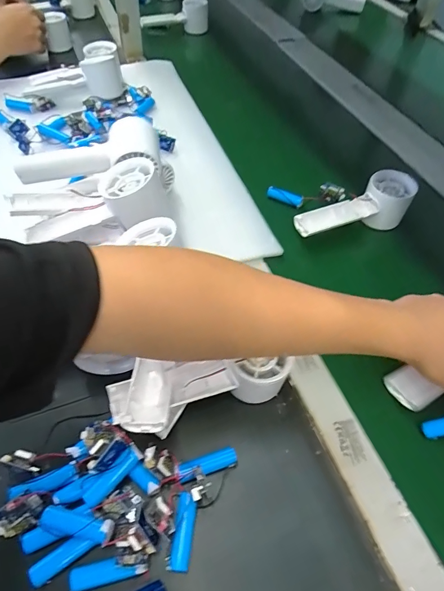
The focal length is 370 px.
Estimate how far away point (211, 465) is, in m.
0.301
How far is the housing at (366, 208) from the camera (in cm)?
48.0
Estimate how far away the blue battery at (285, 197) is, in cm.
52.3
